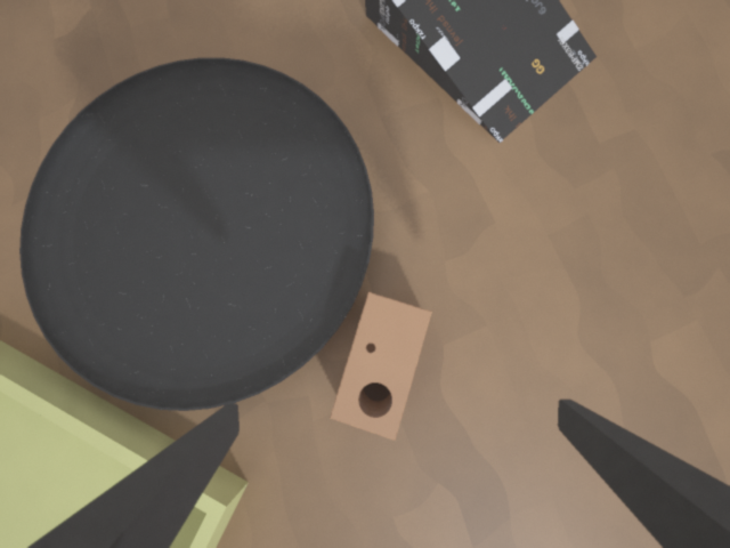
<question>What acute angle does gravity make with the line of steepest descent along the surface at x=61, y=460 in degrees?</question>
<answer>90°</answer>
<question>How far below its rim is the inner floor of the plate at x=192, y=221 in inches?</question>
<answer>0.6 in</answer>
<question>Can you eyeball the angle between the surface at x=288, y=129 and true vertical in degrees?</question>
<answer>88°</answer>
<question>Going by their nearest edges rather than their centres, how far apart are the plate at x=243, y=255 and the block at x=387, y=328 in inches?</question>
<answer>0.3 in</answer>
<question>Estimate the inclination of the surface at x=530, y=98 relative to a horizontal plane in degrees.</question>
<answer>17°</answer>
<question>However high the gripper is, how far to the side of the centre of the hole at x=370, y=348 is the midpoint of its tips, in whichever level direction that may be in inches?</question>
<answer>0.9 in</answer>
